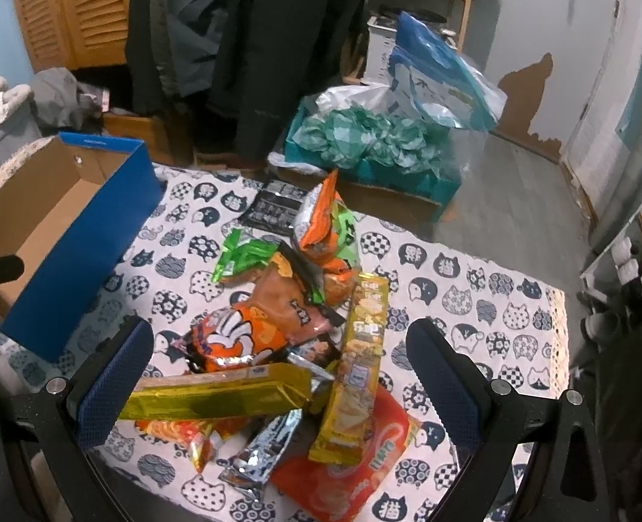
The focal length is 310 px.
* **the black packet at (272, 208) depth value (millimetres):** 384
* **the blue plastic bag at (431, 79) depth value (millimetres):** 407
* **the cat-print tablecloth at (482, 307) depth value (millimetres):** 370
